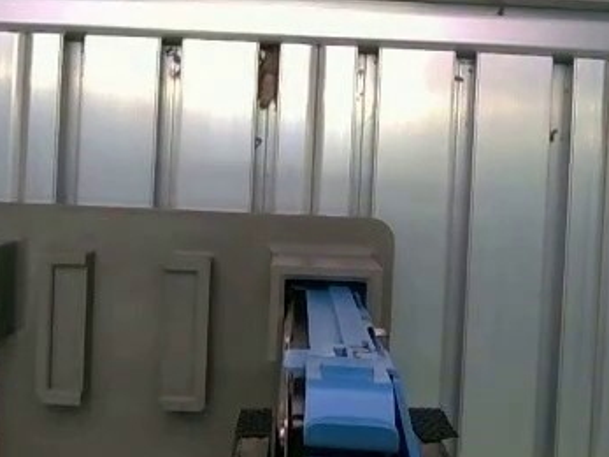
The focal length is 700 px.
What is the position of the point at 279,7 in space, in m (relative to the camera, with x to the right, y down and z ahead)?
(-0.010, -0.089, 0.274)

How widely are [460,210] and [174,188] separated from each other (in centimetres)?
11.5

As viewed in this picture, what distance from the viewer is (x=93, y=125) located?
277mm

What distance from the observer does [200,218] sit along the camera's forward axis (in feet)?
0.890

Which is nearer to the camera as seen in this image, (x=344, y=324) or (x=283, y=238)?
(x=344, y=324)

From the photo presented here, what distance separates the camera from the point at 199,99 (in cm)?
27.6

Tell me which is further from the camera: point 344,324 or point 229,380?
point 229,380

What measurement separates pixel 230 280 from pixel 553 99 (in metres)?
0.150

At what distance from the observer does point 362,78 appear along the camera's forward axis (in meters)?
0.280

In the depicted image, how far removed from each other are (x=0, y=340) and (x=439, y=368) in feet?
0.571

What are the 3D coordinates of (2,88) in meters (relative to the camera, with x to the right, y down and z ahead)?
(-0.122, -0.056, 0.275)

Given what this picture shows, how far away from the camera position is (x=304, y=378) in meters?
0.142

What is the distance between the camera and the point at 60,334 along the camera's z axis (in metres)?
0.267

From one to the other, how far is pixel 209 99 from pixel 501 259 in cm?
13.4

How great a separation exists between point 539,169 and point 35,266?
0.664ft

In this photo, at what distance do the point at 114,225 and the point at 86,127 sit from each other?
0.042 meters

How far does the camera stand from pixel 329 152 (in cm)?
27.9

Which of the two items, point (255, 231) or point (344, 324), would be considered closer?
point (344, 324)

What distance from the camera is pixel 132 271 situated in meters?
0.272

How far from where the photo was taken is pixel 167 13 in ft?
0.900

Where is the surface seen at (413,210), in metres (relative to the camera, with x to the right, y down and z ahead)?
(0.044, -0.008, 0.281)
